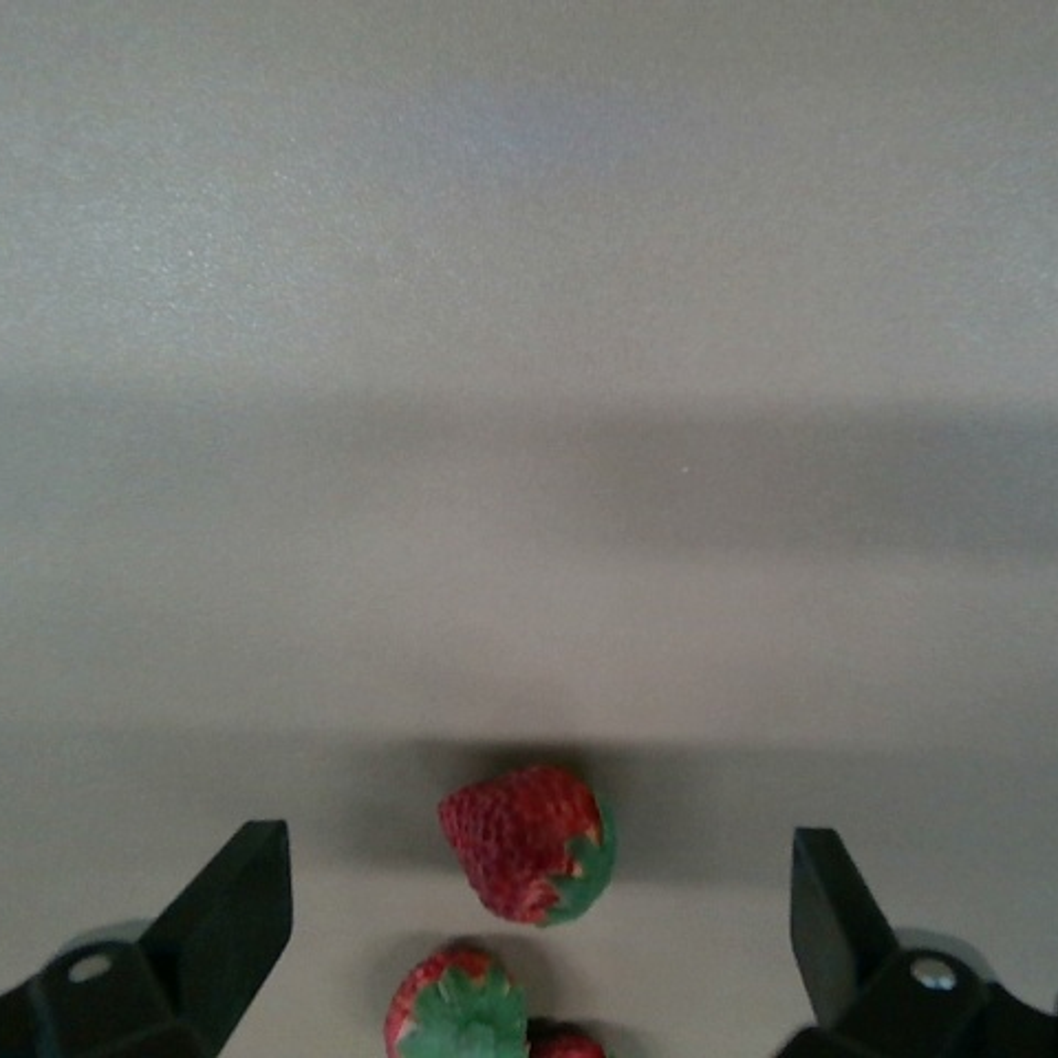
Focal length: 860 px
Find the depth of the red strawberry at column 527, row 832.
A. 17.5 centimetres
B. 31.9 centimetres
A

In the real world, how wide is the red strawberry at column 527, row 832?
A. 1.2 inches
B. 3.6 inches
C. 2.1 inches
A

